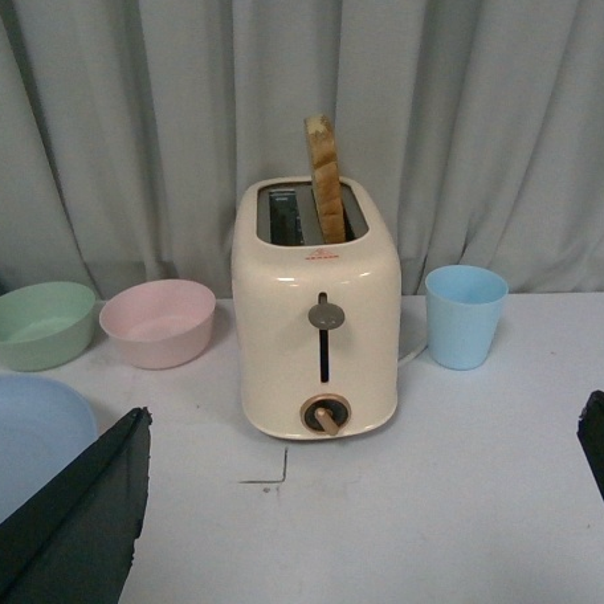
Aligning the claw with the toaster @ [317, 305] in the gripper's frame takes 0.1 in to the right and 4.5 in down.
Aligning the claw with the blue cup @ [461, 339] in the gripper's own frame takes 5.5 in to the right and 8.4 in down.
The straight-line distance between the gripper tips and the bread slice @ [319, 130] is 13.5 in.
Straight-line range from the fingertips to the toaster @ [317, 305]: 10.0 in.
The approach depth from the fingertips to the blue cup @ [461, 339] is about 12.9 in.
